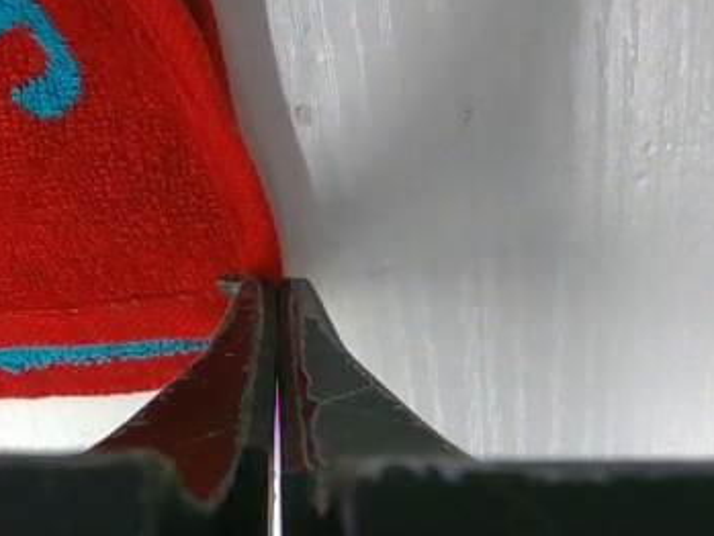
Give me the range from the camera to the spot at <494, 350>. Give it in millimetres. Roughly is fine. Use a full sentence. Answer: From the lens, the spot at <494, 350> is about 162 mm away.
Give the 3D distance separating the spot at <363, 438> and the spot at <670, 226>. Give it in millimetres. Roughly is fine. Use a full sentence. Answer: From the spot at <363, 438> to the spot at <670, 226> it is 81 mm.
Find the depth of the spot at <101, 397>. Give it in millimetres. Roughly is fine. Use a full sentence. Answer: In camera coordinates, the spot at <101, 397> has a depth of 175 mm.
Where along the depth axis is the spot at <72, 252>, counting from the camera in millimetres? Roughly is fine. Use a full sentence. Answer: The spot at <72, 252> sits 150 mm from the camera.
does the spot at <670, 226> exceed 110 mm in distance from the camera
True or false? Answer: true
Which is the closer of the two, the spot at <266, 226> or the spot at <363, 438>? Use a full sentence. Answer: Between the spot at <266, 226> and the spot at <363, 438>, the one closer to the camera is the spot at <363, 438>.
